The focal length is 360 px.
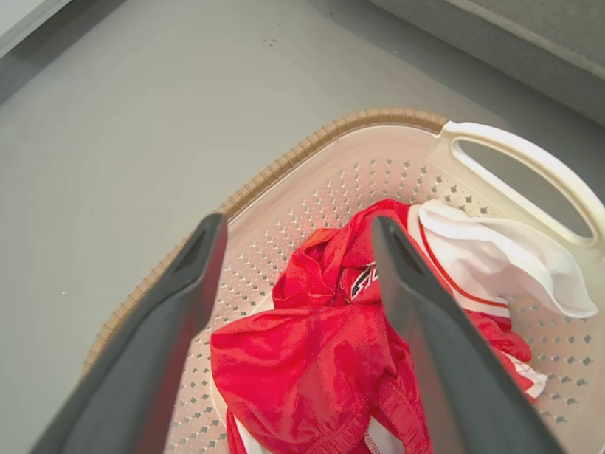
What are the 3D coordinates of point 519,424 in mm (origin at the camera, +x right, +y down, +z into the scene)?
(33, 30, 57)

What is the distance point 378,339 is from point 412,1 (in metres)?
0.329

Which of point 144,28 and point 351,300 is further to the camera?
point 144,28

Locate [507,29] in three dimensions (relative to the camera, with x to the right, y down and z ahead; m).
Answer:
(0.175, -0.169, 0.302)

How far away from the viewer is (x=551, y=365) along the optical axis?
256mm

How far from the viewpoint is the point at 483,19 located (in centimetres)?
31.2

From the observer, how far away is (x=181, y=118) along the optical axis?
0.446 meters

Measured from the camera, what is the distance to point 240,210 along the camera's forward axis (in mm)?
232

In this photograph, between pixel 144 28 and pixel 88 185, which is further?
pixel 144 28

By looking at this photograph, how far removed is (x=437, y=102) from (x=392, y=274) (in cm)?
37.4

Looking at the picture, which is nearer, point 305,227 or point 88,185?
point 305,227

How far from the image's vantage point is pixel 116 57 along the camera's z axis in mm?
494

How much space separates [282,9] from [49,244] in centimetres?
42.7

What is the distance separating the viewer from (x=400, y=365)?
0.241 meters

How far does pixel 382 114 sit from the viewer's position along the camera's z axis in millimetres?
234

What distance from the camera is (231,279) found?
0.269m

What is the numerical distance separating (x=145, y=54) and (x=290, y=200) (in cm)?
38.4

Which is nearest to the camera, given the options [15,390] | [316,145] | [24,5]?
[316,145]

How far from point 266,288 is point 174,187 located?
18.7cm

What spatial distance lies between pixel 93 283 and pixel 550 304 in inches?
16.63

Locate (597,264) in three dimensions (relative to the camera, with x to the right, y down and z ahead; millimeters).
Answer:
(168, 22, 209)

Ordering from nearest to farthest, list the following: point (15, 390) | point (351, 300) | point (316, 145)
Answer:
point (316, 145) → point (351, 300) → point (15, 390)

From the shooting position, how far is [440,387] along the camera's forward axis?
0.221 feet
